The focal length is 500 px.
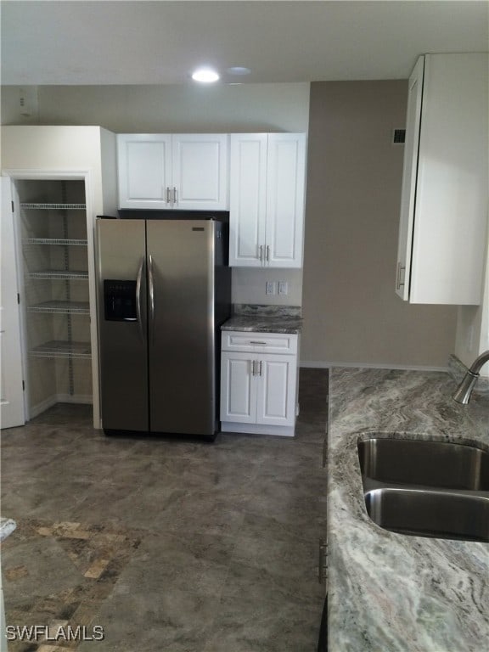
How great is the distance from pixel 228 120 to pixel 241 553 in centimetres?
333

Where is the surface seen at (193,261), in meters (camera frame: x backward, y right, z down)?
(-3.76, -0.38, -0.49)

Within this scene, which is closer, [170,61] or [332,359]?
[170,61]

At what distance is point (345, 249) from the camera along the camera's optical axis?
19.9 ft

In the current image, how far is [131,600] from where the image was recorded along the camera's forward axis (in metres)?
2.24

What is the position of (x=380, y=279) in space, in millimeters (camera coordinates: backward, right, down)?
(-6066, 1643, -558)

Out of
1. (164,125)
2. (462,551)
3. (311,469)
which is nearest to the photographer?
(462,551)

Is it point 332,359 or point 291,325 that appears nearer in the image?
point 291,325

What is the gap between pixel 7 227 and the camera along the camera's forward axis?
4102mm

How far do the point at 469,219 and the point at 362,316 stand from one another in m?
4.04

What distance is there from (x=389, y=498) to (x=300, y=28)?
1.68 m

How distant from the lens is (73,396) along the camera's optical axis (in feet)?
16.2

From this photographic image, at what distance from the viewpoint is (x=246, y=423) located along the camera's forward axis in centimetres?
418

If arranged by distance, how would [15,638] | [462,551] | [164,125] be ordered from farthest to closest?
[164,125] → [15,638] → [462,551]

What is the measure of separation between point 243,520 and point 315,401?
2364 mm

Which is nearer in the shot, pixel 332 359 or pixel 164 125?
pixel 164 125

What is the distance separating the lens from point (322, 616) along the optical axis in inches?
79.6

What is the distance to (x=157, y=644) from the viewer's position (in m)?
2.00

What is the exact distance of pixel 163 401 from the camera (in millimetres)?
3980

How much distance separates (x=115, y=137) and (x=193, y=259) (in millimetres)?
1331

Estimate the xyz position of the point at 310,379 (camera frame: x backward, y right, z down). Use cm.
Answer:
(-585, 77, 63)

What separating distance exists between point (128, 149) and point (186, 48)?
7.09ft

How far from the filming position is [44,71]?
2.54m
